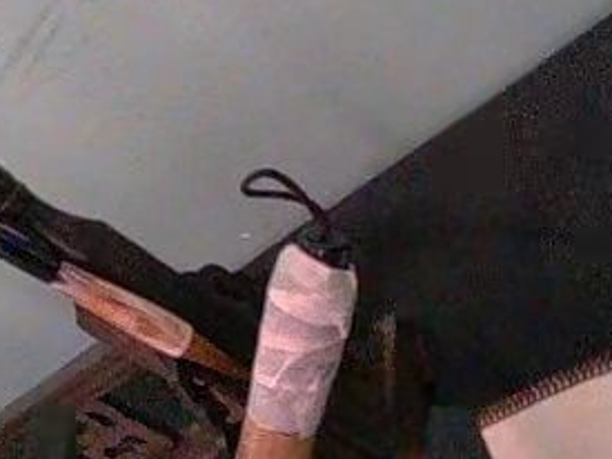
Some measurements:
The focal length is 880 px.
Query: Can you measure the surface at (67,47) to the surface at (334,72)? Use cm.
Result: Straight line: 11.9 centimetres.
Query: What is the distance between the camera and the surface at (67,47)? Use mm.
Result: It's about 378 millimetres away.
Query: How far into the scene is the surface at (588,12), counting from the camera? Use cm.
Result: About 34.9 centimetres from the camera.
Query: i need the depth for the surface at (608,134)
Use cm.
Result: Looks like 30.5 centimetres.
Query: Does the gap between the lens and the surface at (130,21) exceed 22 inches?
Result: No
